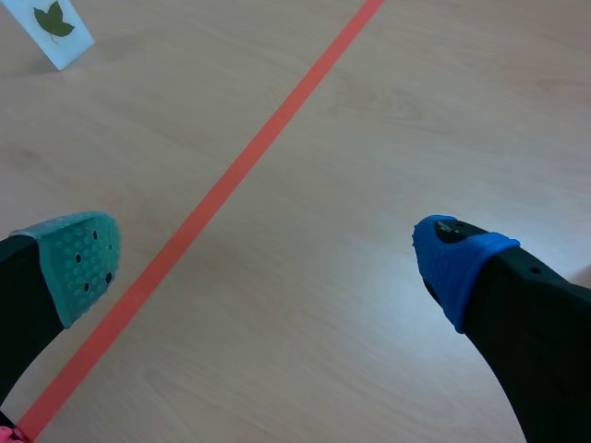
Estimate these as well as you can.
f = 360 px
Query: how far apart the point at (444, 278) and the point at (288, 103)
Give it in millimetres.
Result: 338 mm
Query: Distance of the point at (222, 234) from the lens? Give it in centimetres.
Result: 33.1 cm
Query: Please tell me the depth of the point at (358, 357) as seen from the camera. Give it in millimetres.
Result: 273 mm
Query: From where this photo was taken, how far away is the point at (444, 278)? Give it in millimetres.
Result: 94 mm
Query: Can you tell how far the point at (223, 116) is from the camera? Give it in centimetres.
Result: 39.6 cm
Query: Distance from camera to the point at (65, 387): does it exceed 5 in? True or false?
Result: True
